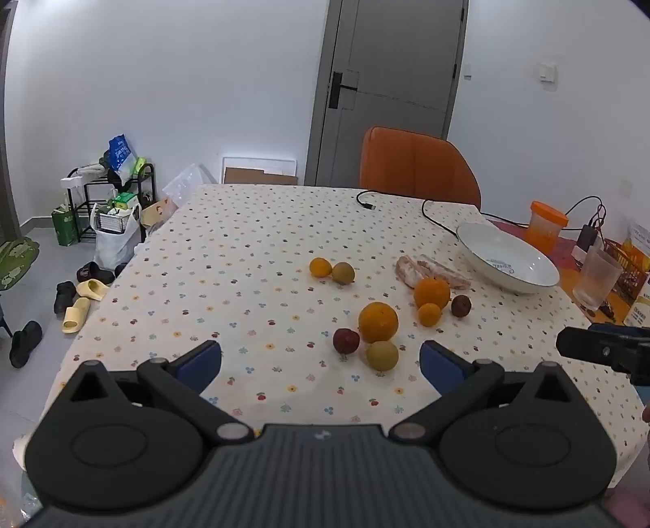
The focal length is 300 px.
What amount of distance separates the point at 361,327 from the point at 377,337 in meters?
0.018

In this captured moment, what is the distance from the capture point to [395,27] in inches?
54.09

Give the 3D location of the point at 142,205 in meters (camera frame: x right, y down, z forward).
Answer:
(-1.150, -0.416, 1.659)

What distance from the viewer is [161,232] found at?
1.395 ft

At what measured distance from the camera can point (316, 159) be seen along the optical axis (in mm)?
1818

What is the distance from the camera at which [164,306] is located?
28.9 cm

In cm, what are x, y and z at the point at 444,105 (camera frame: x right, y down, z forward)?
(80.7, -109.7, 167.3)

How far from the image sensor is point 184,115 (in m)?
1.563

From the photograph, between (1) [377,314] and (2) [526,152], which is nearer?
(1) [377,314]

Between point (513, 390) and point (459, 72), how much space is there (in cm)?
214.7

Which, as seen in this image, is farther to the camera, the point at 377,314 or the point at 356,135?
the point at 356,135

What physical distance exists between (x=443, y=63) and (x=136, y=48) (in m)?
1.978

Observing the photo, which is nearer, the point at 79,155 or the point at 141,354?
the point at 141,354

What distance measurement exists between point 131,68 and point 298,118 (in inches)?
46.95

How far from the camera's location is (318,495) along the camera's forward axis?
4.2 cm

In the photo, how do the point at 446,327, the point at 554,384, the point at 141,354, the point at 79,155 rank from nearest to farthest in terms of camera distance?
the point at 554,384, the point at 141,354, the point at 446,327, the point at 79,155

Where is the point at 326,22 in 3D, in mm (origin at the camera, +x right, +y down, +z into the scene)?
(20, -1469, 1338)

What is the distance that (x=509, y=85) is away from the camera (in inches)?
43.63

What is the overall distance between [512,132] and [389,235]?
1.219m

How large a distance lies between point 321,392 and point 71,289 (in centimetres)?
165.8

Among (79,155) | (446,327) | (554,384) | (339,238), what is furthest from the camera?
(79,155)

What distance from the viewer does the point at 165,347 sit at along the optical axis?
244 millimetres

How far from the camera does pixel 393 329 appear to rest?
282mm
